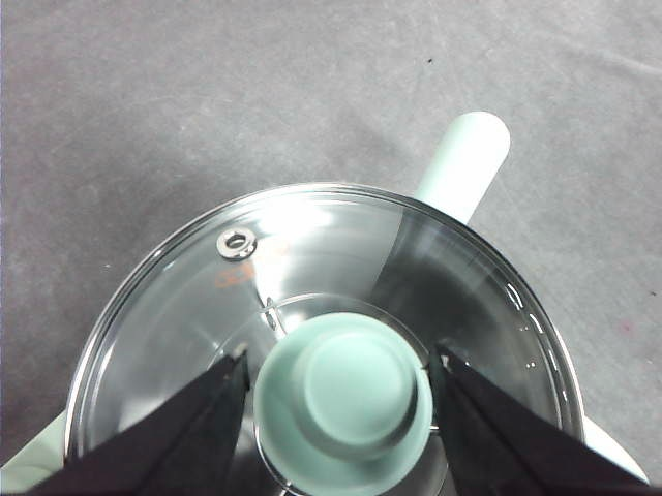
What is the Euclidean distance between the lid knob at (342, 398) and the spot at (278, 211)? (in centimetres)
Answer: 8.0 centimetres
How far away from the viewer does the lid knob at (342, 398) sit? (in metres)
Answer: 0.108 metres
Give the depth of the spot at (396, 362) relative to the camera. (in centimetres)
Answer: 11.3 centimetres
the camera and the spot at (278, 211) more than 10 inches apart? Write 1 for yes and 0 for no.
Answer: 0
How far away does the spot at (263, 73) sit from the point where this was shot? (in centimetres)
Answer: 37.7 centimetres
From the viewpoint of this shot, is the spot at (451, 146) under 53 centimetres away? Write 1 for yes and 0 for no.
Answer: 1
